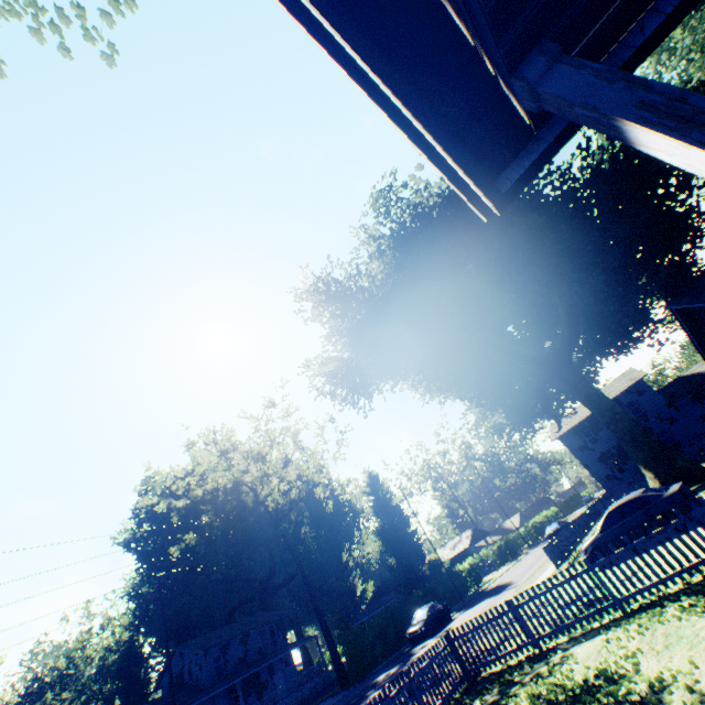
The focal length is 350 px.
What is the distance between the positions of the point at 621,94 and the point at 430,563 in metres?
52.5

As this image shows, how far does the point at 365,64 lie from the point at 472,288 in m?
21.3

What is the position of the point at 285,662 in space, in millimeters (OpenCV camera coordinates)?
(-7675, 35710, 40594)

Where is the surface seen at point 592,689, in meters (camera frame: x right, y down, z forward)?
(4.13, 5.81, 6.08)

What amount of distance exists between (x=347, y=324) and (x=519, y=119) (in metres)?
24.9

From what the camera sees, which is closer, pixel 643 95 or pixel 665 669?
pixel 643 95

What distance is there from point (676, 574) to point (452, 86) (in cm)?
1142

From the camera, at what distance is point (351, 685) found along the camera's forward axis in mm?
24984

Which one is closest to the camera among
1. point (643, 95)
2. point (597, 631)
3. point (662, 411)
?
point (643, 95)

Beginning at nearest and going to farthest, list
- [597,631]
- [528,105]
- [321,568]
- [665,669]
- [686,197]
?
[528,105]
[665,669]
[597,631]
[686,197]
[321,568]

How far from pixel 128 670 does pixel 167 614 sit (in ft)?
24.3

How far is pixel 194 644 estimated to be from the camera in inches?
1507

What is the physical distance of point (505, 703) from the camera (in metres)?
7.81

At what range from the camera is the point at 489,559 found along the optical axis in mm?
64250

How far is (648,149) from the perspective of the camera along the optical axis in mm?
1739

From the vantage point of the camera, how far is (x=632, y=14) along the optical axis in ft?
7.15

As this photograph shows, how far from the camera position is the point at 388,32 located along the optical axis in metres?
2.06

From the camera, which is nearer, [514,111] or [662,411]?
[514,111]

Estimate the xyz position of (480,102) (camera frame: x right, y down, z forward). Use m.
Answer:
(0.86, -1.66, 2.35)

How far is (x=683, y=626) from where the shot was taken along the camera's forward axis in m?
6.46

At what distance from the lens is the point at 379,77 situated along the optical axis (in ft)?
6.82

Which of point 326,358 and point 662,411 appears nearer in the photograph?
point 326,358

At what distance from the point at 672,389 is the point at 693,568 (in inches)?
1492
